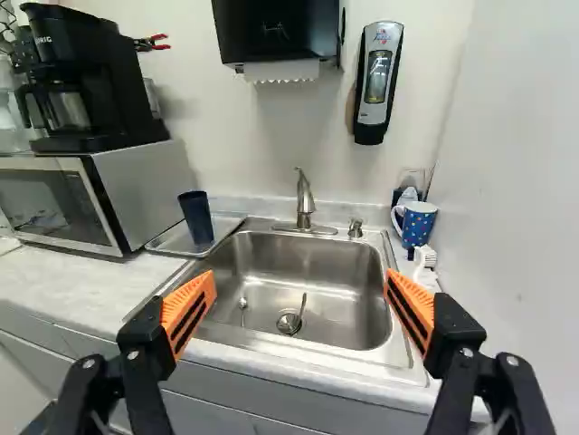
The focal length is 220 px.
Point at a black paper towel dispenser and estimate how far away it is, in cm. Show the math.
Location: (276, 32)
Endpoints: (216, 33), (336, 33)
Size in the image = 336 - 216 = 120 px
True size ≈ 27.8 cm
Depth = focal length * true size / size in the image = 220 * 27.8 / 120 = 51.0 cm
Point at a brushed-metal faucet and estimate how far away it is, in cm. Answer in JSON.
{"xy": [306, 199], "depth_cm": 58.8}
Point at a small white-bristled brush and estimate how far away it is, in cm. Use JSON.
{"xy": [426, 256], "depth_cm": 59.8}
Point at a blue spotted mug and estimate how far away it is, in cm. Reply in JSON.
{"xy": [419, 222], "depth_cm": 63.9}
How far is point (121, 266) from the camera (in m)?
0.65
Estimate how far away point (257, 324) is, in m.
0.72
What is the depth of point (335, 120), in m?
0.75
